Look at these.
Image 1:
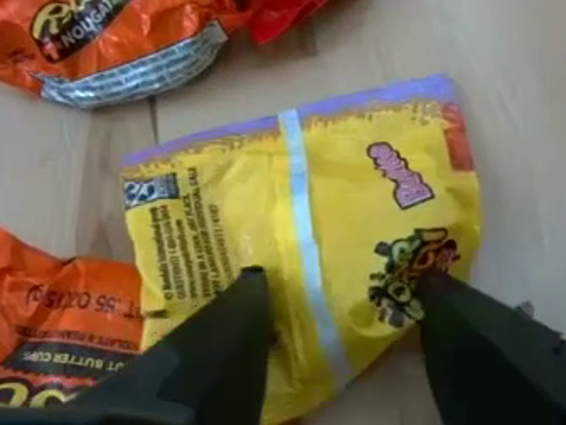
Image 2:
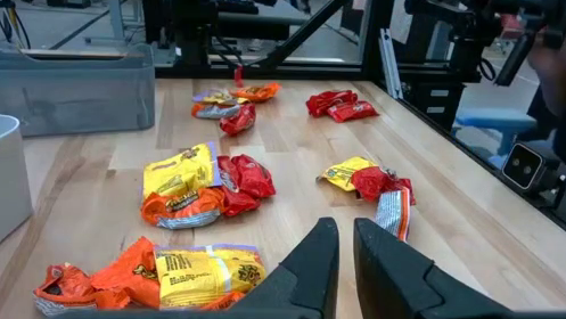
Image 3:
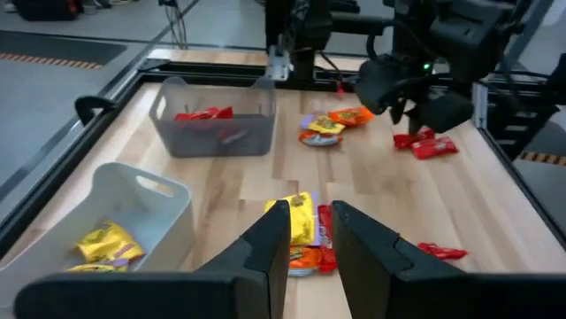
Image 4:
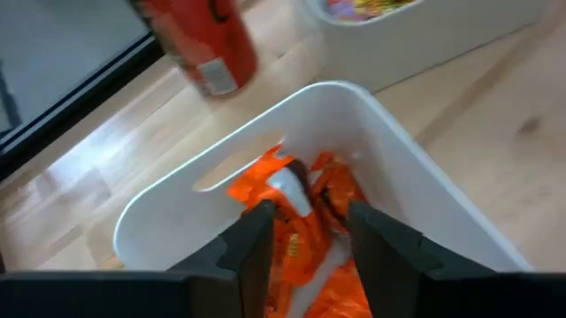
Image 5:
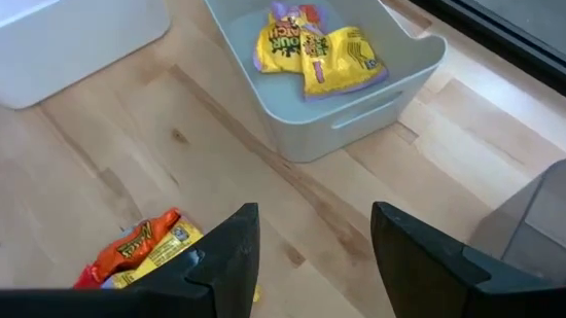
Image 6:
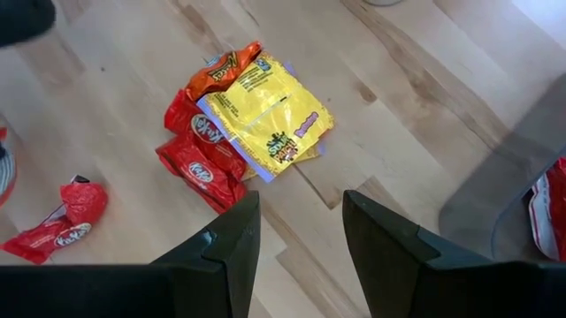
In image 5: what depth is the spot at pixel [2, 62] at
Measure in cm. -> 27.3 cm
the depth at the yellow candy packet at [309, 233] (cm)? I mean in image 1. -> 10.4 cm
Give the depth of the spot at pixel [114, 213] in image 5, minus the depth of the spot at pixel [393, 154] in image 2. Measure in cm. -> -20.5 cm
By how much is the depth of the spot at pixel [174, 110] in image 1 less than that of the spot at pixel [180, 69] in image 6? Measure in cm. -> 11.2 cm
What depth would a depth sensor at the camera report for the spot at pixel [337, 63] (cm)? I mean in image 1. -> 13.5 cm
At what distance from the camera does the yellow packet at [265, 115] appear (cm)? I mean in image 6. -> 21.5 cm
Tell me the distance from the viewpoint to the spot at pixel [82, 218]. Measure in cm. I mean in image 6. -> 22.3 cm
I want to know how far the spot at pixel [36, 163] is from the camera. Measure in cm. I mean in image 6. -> 25.5 cm
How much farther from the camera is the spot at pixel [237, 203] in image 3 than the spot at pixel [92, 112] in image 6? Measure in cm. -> 16.6 cm
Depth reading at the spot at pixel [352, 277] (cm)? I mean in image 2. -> 28.7 cm
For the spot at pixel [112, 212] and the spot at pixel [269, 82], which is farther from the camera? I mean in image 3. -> the spot at pixel [269, 82]
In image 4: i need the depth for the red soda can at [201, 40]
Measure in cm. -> 18.9 cm
